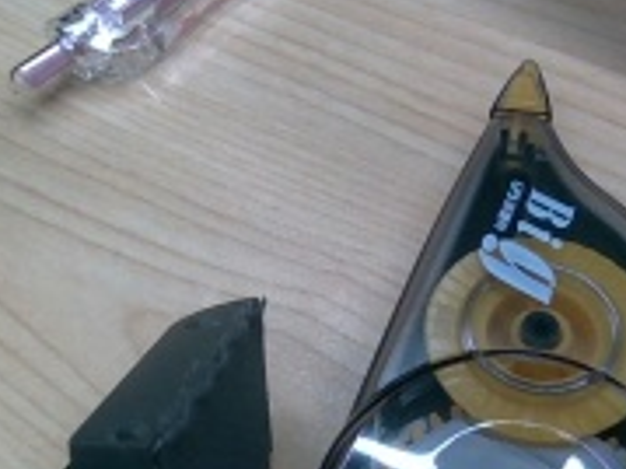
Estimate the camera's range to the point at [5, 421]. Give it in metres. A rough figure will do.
0.12
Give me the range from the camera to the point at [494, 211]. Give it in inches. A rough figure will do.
4
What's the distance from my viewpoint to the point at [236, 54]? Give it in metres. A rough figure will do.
0.15
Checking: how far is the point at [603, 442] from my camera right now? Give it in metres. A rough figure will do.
0.07
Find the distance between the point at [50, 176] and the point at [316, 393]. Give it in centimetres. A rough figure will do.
6
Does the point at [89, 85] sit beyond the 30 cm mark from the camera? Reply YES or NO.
NO
